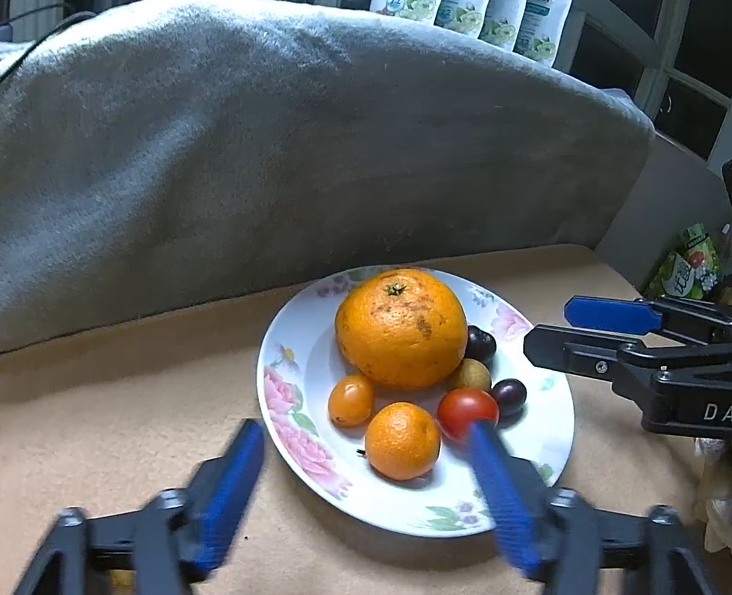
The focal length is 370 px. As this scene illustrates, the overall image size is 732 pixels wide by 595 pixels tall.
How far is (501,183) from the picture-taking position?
0.877ft

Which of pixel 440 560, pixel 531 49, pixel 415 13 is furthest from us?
pixel 531 49

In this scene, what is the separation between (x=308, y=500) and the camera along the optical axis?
15.8 centimetres

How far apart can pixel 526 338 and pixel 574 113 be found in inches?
8.63

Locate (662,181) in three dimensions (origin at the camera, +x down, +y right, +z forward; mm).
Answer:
(-173, 412, 380)

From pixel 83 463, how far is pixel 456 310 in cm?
22.1

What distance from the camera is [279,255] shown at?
21.4 centimetres

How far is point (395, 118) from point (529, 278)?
0.19m

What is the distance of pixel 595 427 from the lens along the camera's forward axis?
8.22 inches

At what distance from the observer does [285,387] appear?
179 millimetres

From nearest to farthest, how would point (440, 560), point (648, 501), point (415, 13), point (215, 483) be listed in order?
point (215, 483) < point (440, 560) < point (648, 501) < point (415, 13)

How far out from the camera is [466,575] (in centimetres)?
13.5

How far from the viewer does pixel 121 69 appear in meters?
0.12

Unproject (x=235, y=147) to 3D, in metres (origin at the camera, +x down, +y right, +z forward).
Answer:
(-0.072, -0.062, 0.160)

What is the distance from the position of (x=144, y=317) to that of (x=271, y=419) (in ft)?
0.35

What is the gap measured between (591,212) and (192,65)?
388 millimetres

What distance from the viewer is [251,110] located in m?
0.15

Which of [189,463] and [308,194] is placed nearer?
[189,463]

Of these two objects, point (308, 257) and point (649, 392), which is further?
point (308, 257)

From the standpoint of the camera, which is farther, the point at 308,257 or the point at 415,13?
the point at 415,13

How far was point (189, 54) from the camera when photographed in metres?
0.13

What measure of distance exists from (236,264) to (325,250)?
0.188 feet

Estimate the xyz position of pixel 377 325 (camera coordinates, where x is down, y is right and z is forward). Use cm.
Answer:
(1.4, 0.5, 18.2)
